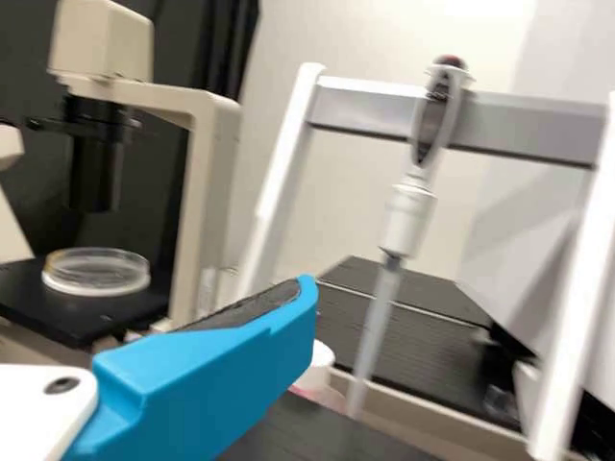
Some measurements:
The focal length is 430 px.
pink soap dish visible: Nope.
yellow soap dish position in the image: Yellow soap dish not visible.
